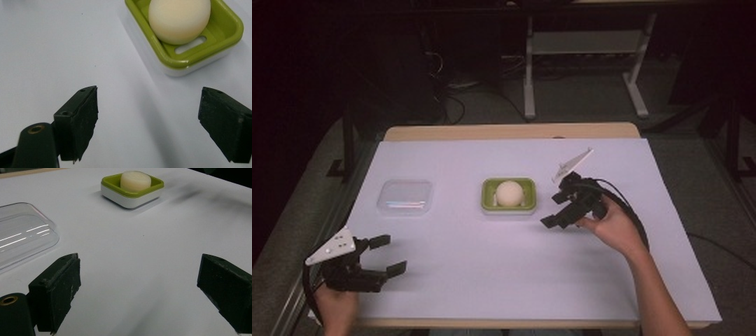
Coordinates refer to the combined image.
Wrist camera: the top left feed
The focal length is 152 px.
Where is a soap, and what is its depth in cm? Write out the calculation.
Pixel: (179, 19)
Edge pixels: (149, 22), (207, 22)
Size in pixels = 207 - 149 = 58 px
Physical size ~ 6.2 cm
Depth = focal length * physical size / size in pixels = 152 * 6.2 / 58 = 16.2 cm
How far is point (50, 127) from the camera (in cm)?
6.2
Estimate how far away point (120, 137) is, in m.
0.17
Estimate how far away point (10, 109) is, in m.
0.20
